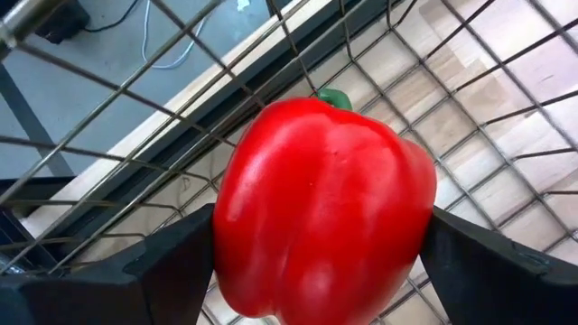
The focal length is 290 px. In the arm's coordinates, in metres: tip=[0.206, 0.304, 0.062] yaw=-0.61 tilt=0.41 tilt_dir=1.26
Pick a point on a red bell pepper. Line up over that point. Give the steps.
Red bell pepper: at (321, 208)
Spot straight below the gripper: (318, 216)
Offset right in the image ≈ 0.002 m
Offset up in the image ≈ 0.006 m
Image right, in the arm's axes = (cos(yaw), sin(yaw)) = (cos(-0.61), sin(-0.61)) = (0.820, -0.573)
Image up, in the arm's axes = (-sin(yaw), cos(yaw)) = (0.573, 0.820)
Move = offset right × image right + offset up × image up = 0.002 × (0.820, -0.573) + 0.006 × (0.573, 0.820) = (0.005, 0.004) m
New position = tip + move = (0.206, 0.304) + (0.005, 0.004) = (0.211, 0.308) m
Length of the move = √(0.005² + 0.004²) = 0.006 m
Lined up to begin with (within 0.02 m)? 0.006 < 0.02, so yes
